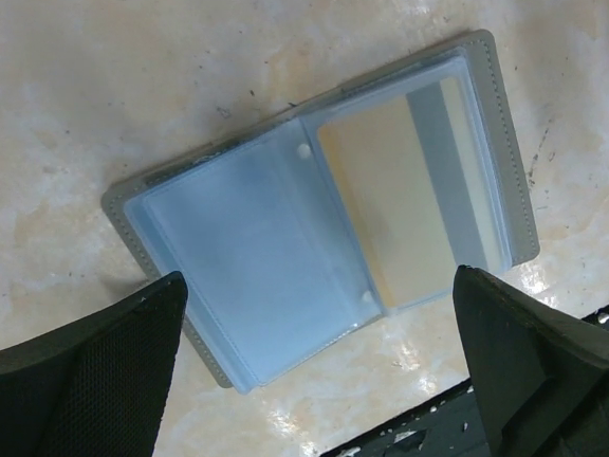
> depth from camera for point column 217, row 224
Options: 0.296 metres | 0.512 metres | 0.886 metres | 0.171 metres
0.171 metres
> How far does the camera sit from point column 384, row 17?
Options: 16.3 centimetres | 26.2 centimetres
16.3 centimetres
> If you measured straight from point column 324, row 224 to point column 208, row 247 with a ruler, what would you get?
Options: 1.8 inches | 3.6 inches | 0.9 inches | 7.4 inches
1.8 inches
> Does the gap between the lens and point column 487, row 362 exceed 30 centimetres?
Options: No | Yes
No
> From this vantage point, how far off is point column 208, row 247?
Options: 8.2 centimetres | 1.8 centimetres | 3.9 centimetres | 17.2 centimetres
17.2 centimetres
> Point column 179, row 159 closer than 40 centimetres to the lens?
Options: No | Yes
Yes
